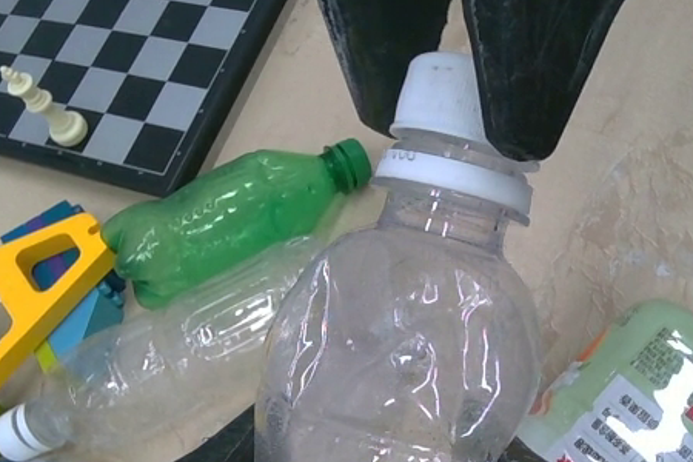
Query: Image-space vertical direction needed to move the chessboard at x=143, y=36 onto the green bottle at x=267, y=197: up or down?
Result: down
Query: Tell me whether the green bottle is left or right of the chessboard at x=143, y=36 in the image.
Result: right
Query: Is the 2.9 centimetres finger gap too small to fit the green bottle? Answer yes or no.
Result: Yes.
